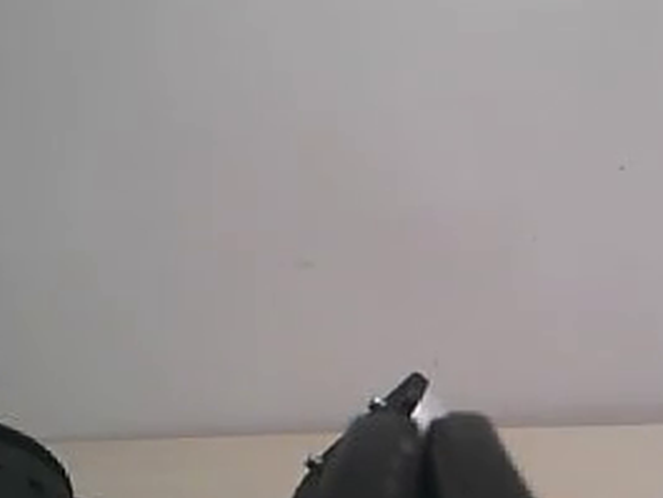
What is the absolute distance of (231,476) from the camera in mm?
873

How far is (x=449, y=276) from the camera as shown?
0.81 meters

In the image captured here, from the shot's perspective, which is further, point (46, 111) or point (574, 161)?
point (46, 111)

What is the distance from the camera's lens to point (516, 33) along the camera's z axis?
2.342 ft

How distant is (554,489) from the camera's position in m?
0.73

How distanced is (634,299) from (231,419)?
0.33 metres

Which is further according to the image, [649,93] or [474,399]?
[474,399]

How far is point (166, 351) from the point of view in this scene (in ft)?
3.06

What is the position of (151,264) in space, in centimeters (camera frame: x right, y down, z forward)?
(-12.9, 1.0, 90.1)

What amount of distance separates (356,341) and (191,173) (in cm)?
16.2

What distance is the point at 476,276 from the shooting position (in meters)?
0.80

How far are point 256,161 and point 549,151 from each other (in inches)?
7.95

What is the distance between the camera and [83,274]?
0.93 metres

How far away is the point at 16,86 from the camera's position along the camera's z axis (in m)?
0.88

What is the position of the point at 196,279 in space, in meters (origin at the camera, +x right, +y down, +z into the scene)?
(-0.096, 0.021, 0.891)

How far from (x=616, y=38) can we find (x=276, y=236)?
27.7 cm

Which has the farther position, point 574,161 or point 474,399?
point 474,399

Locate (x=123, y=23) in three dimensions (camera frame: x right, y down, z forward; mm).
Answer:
(-137, -149, 819)

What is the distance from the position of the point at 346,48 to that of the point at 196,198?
168 millimetres

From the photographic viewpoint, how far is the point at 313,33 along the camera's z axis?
2.517ft

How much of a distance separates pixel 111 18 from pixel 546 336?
355 mm
